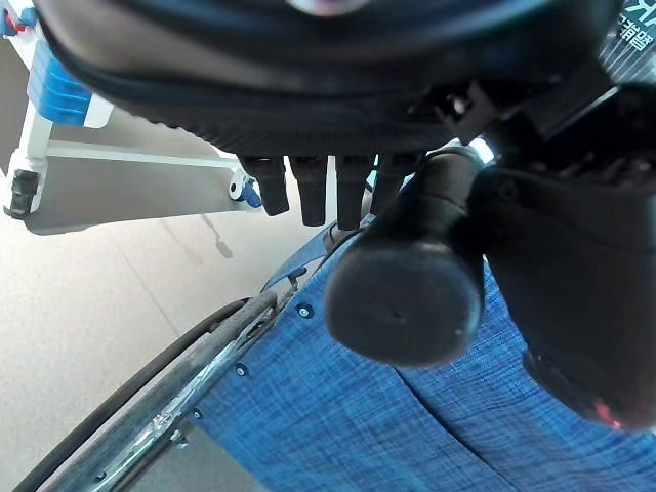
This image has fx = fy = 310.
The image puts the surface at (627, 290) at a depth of 4.4cm.
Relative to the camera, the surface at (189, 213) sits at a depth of 85.5cm.
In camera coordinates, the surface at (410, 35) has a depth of 4.2cm.
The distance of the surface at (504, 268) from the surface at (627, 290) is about 2.1cm.
